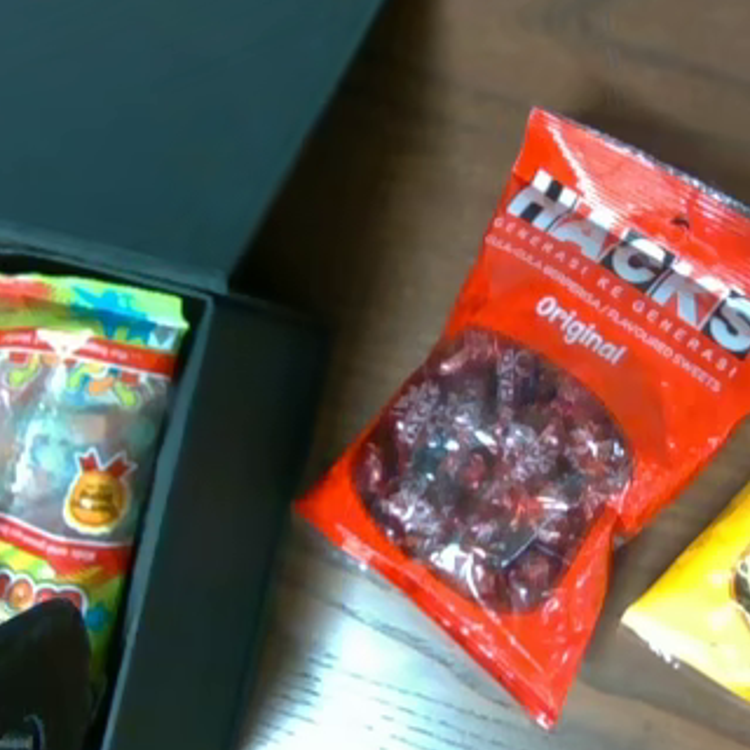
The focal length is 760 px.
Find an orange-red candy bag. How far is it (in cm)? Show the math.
Position in the image: (650, 310)
Opposite edges: (443, 626), (706, 188)
Size in pixels = √((706 - 443)² + (626 - 188)²) = 511 px
Actual size ≈ 15.9 cm
Depth = focal length × actual size / size in pixels = 760 × 15.9 / 511 = 23.6 cm
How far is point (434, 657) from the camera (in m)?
0.271
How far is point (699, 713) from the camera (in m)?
0.249
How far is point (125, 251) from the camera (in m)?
0.214
